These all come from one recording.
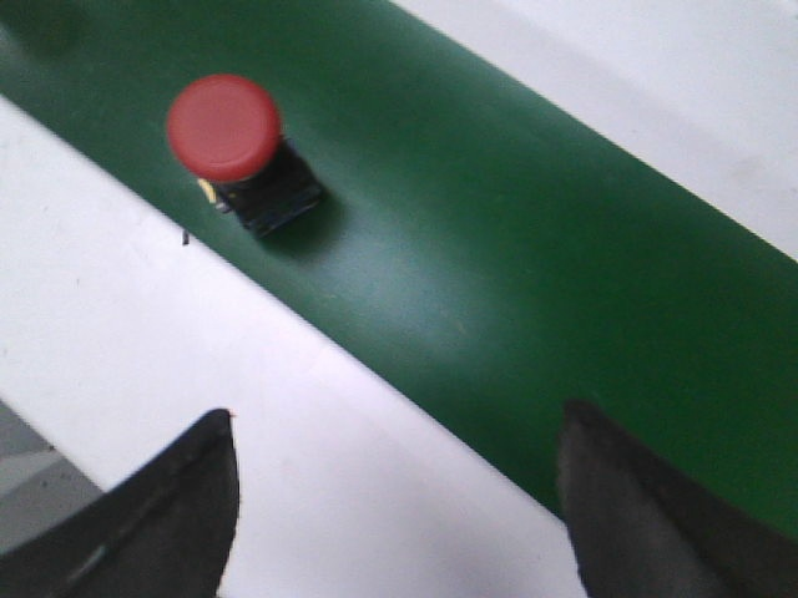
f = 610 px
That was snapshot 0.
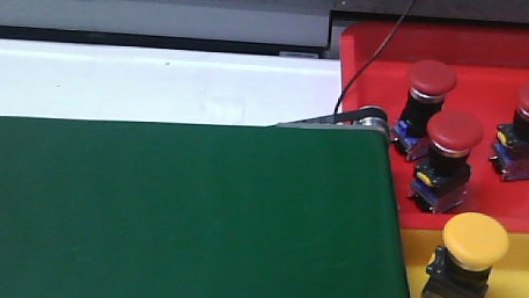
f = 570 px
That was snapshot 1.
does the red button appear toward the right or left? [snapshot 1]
right
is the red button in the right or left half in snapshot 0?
left
